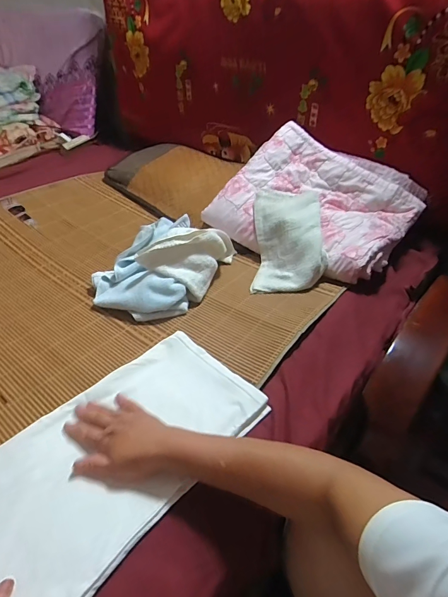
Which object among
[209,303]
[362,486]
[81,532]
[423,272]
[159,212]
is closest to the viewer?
[362,486]

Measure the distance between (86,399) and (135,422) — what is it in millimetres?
117

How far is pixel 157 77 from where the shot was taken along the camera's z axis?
1246 millimetres

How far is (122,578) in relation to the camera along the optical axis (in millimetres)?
396

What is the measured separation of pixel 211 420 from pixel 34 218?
84.5 cm

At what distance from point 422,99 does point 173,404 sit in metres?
0.87

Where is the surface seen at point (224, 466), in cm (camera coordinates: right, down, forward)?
(0.1, 20.1, 43.1)

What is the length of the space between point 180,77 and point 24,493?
1.22 metres

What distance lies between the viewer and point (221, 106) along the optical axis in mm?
1147

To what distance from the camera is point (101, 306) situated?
766 millimetres

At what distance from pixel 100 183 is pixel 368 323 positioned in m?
0.96

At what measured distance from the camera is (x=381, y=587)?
0.948 ft

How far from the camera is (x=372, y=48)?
0.82 metres

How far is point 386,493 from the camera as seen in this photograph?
35.0cm

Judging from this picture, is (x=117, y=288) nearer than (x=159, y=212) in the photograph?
Yes

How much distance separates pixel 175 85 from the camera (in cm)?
121.4

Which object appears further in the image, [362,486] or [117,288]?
[117,288]

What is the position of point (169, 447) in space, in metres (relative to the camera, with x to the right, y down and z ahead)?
(-0.070, 0.191, 0.464)

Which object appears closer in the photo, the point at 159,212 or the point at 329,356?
the point at 329,356

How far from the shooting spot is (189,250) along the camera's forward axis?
29.83 inches

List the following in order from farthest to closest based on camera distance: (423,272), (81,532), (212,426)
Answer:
(423,272)
(212,426)
(81,532)

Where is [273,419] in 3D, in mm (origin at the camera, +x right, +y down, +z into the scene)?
(77, 189, 561)

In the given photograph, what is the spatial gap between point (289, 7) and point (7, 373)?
3.463ft
